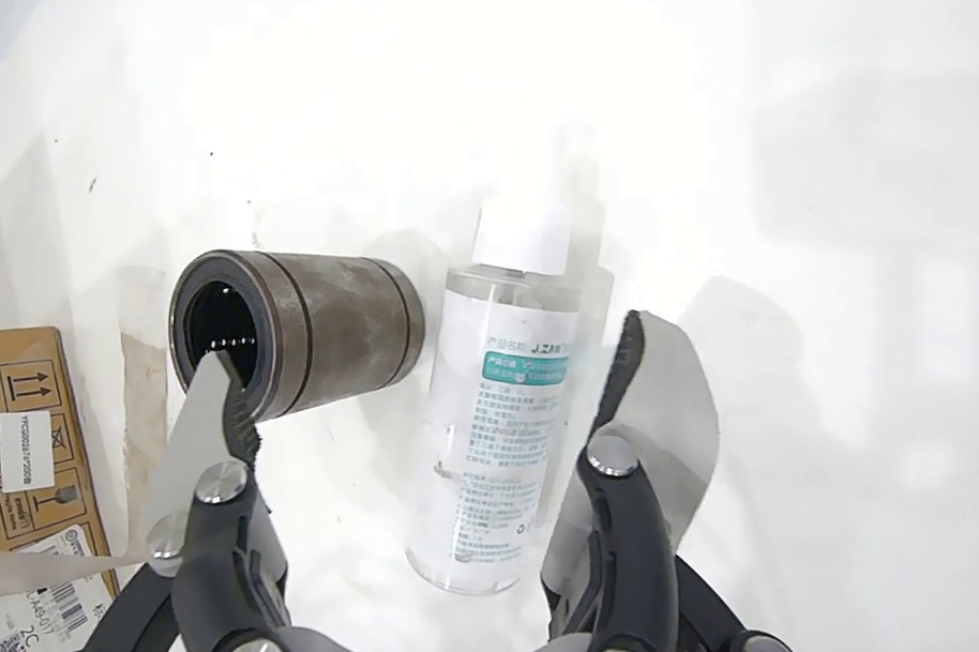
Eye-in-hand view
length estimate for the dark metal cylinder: 80 mm.
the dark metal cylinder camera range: 147 mm.
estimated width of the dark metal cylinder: 47 mm.
